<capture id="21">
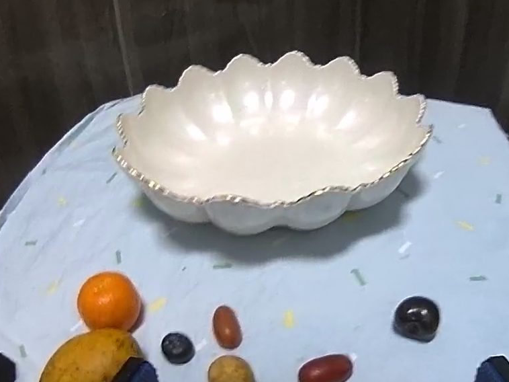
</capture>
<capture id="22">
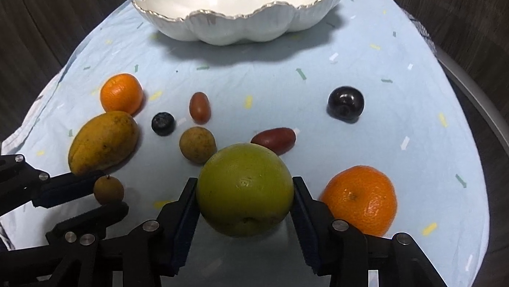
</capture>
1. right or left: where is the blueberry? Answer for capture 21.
right
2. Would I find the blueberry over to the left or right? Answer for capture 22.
left
